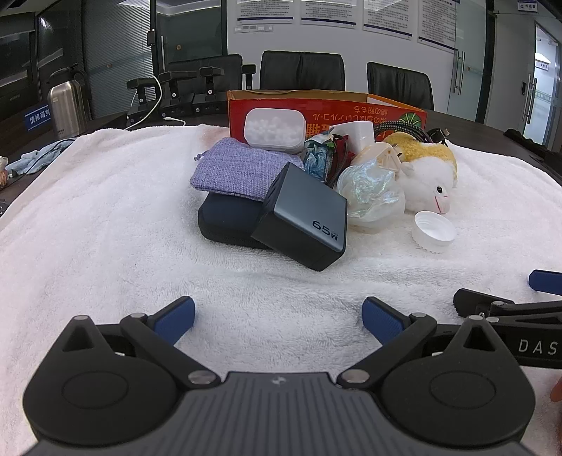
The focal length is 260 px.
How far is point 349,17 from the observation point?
198.8 centimetres

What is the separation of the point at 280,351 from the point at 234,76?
1.52 m

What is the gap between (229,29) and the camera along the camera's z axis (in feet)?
6.99

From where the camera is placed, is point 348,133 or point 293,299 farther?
point 348,133

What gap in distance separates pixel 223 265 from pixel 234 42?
296.1 cm

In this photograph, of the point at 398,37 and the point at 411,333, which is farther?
the point at 398,37

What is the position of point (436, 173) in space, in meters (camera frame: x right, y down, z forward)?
(0.151, -0.060, 0.217)

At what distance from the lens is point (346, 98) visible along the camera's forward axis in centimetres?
51.2

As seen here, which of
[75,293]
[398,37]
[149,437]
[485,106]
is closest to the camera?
[149,437]

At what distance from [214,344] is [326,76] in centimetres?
150.1

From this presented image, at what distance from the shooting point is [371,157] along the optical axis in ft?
0.78

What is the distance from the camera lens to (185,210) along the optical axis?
233 millimetres

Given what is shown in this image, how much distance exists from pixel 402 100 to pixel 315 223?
1701mm

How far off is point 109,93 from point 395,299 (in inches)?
146.71

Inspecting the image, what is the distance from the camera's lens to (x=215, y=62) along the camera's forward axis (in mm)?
1250

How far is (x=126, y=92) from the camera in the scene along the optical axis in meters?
2.50

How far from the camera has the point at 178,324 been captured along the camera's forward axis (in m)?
0.12

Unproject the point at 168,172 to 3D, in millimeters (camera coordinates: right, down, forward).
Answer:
(-141, -79, 303)

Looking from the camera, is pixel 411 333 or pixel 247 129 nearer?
pixel 411 333

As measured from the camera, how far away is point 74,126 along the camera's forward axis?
0.61 meters

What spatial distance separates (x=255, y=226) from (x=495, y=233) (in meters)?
0.25

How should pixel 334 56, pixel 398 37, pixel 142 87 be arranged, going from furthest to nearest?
pixel 398 37, pixel 334 56, pixel 142 87

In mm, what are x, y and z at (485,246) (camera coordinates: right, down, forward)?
(196, 11, 195)
